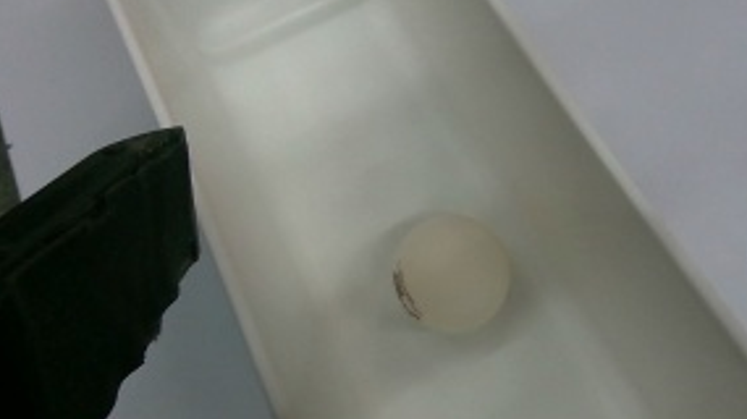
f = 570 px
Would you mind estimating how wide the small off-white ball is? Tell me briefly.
About 4.5cm.
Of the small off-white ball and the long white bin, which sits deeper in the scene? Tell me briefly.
the small off-white ball
